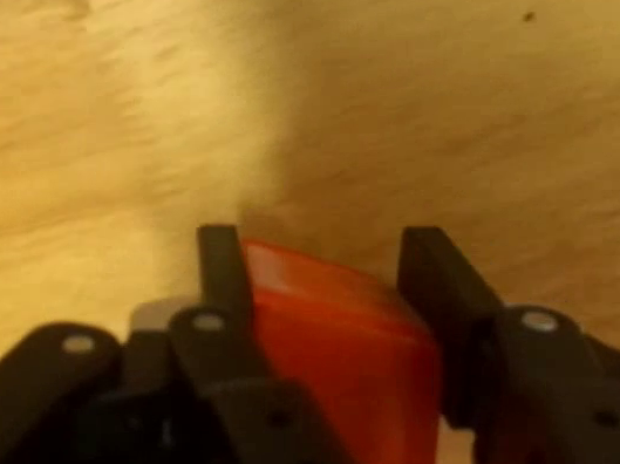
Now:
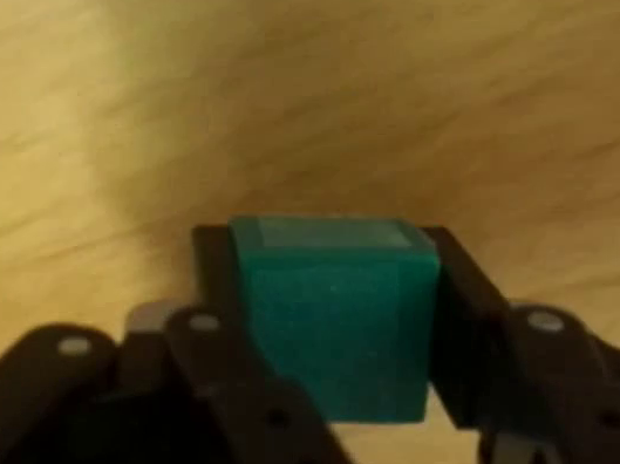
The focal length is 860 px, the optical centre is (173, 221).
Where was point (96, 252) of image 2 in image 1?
hidden
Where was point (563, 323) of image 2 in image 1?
on the gripper
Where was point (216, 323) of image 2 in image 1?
on the gripper
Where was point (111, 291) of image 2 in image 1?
hidden
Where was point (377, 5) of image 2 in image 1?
out of view
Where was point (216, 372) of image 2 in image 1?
on the gripper
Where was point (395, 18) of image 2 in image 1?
out of view
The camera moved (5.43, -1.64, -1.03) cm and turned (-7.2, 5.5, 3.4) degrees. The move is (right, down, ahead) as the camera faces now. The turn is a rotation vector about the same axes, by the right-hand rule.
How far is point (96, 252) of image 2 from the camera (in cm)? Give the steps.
Same point in image 1: hidden, so can't triangulate
Estimated depth ≈ 20.4 cm
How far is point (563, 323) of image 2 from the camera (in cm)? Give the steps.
Same point in image 1: it moves with the camera, so can't triangulate
Estimated depth ≈ 12.7 cm
